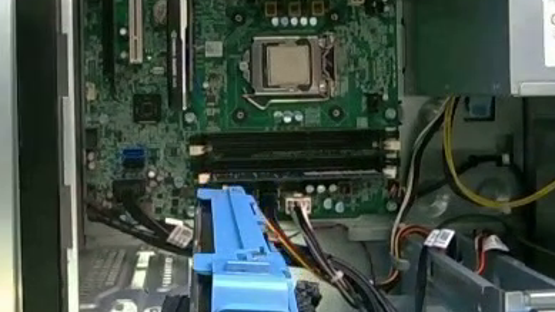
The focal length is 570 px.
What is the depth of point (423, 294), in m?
0.38
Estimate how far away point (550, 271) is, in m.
0.36
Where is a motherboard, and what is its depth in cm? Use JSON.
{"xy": [241, 50], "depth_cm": 43.7}
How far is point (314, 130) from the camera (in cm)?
43.8
